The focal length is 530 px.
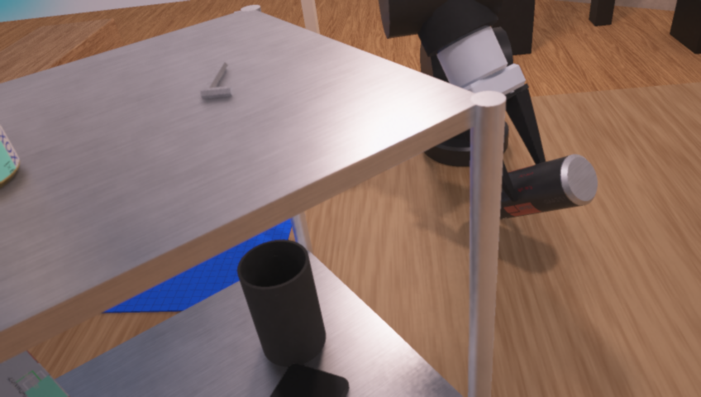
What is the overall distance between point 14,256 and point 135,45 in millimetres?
291

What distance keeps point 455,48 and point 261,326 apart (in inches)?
13.61

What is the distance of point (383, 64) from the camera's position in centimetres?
37.1

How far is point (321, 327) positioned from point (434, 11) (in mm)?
346

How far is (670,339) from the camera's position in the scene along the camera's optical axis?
543mm

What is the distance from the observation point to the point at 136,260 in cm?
22.8

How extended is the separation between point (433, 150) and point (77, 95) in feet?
1.87

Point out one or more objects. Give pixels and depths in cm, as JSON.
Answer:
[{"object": "mug", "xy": [284, 304], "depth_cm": 50.5}, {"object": "can", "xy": [550, 187], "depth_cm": 54.1}]

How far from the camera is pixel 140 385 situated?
560 mm

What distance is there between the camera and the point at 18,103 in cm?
39.5

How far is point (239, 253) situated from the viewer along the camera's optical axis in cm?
73.4

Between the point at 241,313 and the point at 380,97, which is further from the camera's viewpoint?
the point at 241,313

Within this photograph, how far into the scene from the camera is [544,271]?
2.102ft

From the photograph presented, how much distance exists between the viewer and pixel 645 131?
2.839 ft

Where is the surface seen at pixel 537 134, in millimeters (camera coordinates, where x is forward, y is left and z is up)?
(605, -212, 73)

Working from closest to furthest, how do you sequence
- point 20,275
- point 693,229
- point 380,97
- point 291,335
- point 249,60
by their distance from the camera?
point 20,275
point 380,97
point 249,60
point 291,335
point 693,229

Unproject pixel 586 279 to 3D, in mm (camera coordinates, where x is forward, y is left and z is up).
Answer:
(622, -275, -95)
